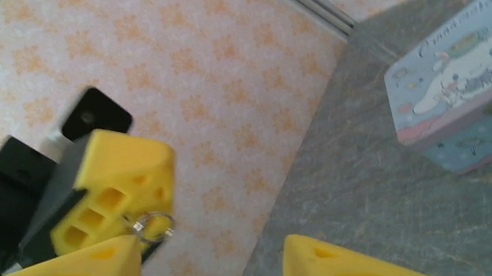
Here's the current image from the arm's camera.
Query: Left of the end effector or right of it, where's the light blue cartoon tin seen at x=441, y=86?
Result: Right.
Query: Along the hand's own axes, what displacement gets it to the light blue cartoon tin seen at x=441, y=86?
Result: 0.226 meters to the right / 0.049 meters down / 0.255 meters forward.
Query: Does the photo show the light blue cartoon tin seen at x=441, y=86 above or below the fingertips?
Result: Above.
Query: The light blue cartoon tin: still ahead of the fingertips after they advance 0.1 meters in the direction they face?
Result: Yes.
